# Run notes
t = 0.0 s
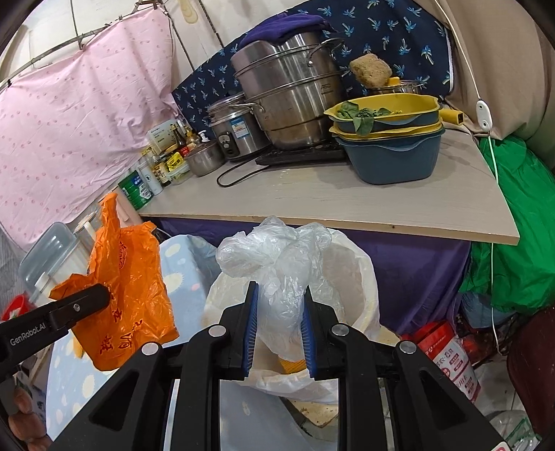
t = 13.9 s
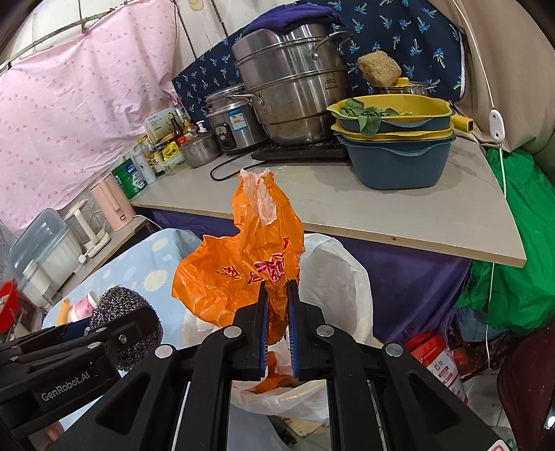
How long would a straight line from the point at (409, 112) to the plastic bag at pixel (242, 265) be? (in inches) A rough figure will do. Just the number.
19
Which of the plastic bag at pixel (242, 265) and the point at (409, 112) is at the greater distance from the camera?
point at (409, 112)
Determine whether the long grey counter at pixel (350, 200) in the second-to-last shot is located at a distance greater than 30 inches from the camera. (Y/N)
N.
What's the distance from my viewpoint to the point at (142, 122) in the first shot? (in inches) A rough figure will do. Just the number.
41
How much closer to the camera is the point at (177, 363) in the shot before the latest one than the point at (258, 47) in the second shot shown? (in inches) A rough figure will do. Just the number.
12
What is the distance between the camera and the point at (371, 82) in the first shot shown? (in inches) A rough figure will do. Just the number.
17
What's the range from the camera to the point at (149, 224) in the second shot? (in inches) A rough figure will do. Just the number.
32
